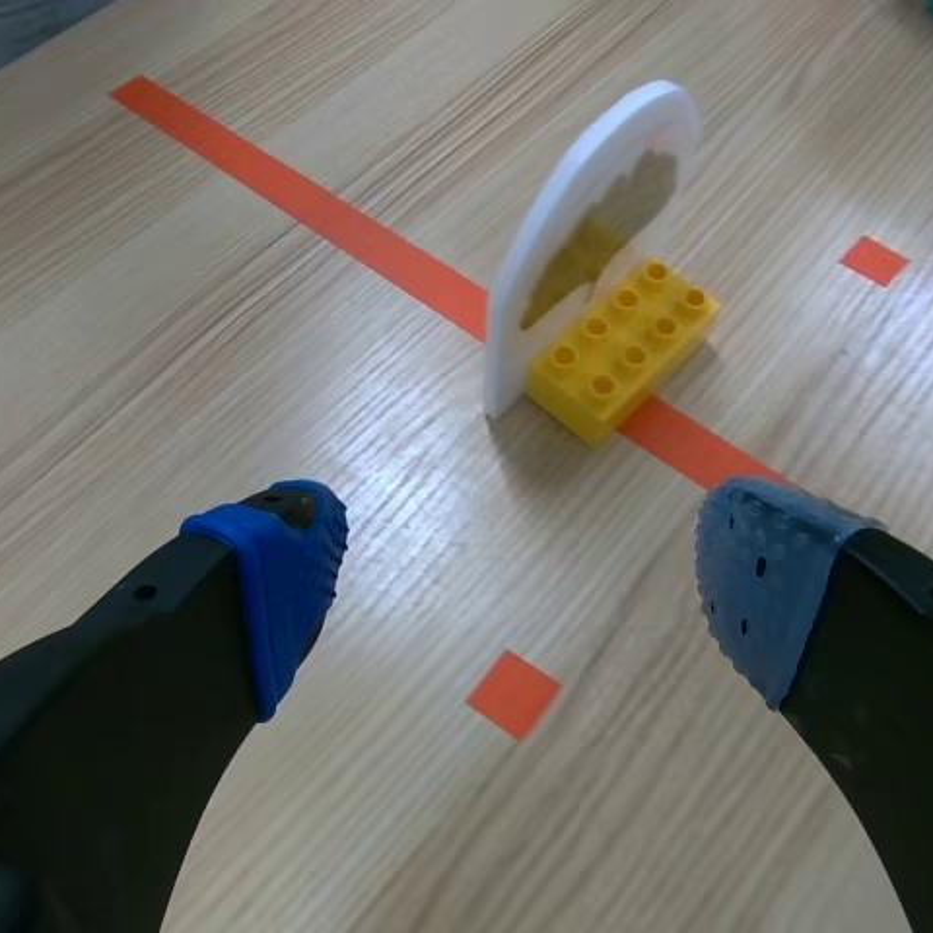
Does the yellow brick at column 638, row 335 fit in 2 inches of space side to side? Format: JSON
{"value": true}
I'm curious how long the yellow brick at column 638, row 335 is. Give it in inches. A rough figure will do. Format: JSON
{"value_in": 3}
